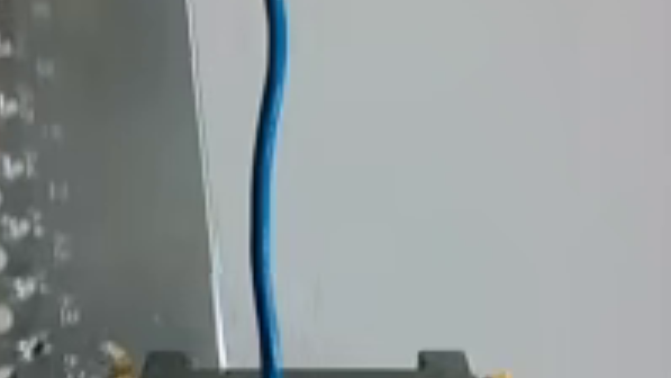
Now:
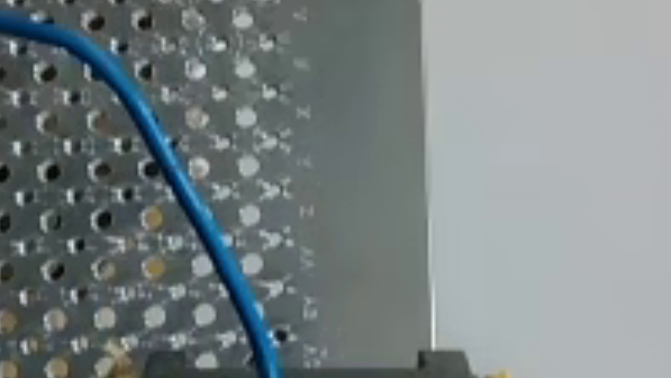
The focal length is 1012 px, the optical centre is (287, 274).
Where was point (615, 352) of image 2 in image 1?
[425, 338]
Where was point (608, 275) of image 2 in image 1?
[412, 251]
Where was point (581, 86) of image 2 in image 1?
[369, 38]
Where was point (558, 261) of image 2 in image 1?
[356, 238]
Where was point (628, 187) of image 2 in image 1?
[428, 151]
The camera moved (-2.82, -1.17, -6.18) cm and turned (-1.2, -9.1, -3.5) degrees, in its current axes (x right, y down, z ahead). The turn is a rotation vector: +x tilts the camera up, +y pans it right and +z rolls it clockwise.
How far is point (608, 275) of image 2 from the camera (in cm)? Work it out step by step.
In image 1: (412, 251)
Lens distortion: small
With the camera's turn undone = (412, 251) rotated by (1.2, 9.1, 3.5) degrees = (582, 242)
Shift in y = 242 - 275 = -33 px
Pixels from centre = 242 - 274 = -32 px
Depth = (focal length × move down - pixels from centre × move ahead) / shift = (1012 × (-1.17) - (-32) × (-6.18)) / (-33) = (-1184.04 - 197.76) / (-33) = -1381.8 / (-33) = 41.9 cm
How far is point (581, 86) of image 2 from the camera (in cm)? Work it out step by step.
In image 1: (369, 38)
Lens distortion: small
With the camera's turn undone = (369, 38) rotated by (1.2, 9.1, 3.5) degrees = (551, 19)
Shift in y = 19 - 86 = -67 px
Pixels from centre = 19 - 274 = -255 px
Depth = (focal length × move down - pixels from centre × move ahead) / shift = (1012 × (-1.17) - (-255) × (-6.18)) / (-67) = (-1184.04 - 1575.9) / (-67) = -2759.94 / (-67) = 41.2 cm
